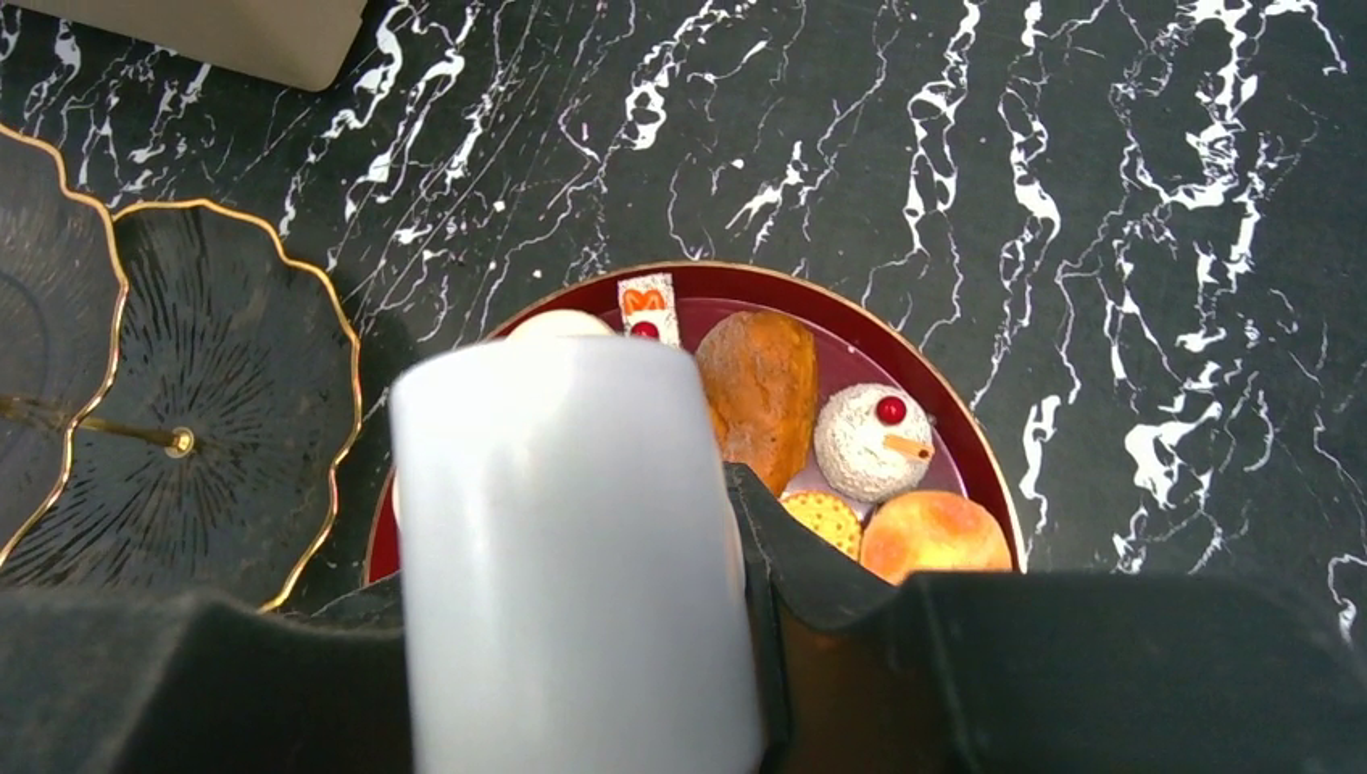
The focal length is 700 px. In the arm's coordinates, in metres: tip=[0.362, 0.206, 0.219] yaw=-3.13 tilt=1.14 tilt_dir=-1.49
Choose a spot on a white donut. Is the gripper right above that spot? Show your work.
White donut: at (871, 471)
Going straight down, the gripper lands at: (647, 476)
Gap right in the picture ≈ 0.071 m
Gap up in the picture ≈ 0.026 m
Picture right, in the arm's axes = (cos(yaw), sin(yaw)) = (cos(-3.13), sin(-3.13)) = (-1.000, -0.012)
Picture up, in the arm's axes = (-sin(yaw), cos(yaw)) = (0.012, -1.000)
Move = gap right × picture right + gap up × picture up = 0.071 × (-1.000, -0.012) + 0.026 × (0.012, -1.000) = (-0.071, -0.027) m
Target = tip + move = (0.362, 0.206) + (-0.071, -0.027) = (0.291, 0.179) m
Distance to move = √((-0.071)² + (-0.027)²) = 0.076 m
Lined up (within 0.02 m)? 0.076 ≥ 0.02, so no
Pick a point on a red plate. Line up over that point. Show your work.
Red plate: at (866, 353)
Going straight down, the gripper lands at: (647, 476)
Gap right in the picture ≈ 0.075 m
Gap up in the picture ≈ 0.086 m
Picture right, in the arm's axes = (cos(yaw), sin(yaw)) = (cos(-3.13), sin(-3.13)) = (-1.000, -0.012)
Picture up, in the arm's axes = (-sin(yaw), cos(yaw)) = (0.012, -1.000)
Move = gap right × picture right + gap up × picture up = 0.075 × (-1.000, -0.012) + 0.086 × (0.012, -1.000) = (-0.074, -0.087) m
Target = tip + move = (0.362, 0.206) + (-0.074, -0.087) = (0.288, 0.119) m
Distance to move = √((-0.074)² + (-0.087)²) = 0.114 m
Already lined up (within 0.02 m)? 0.114 ≥ 0.02, so no
